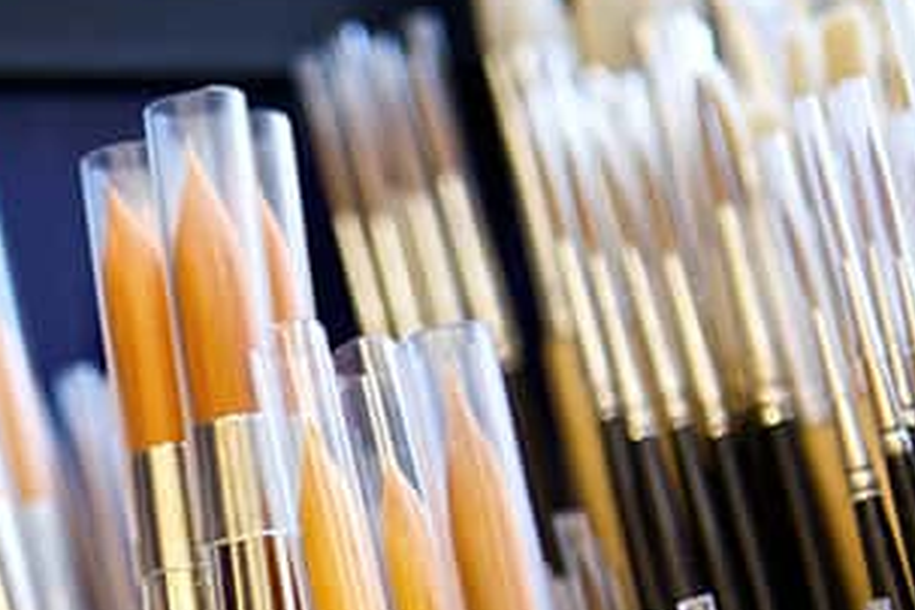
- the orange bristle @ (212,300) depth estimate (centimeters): 43.3
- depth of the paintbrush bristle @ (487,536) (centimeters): 40.3
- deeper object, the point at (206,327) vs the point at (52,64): point at (52,64)
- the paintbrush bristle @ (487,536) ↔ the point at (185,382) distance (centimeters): 4.7
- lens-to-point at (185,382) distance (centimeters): 43.6
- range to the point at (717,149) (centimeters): 50.9
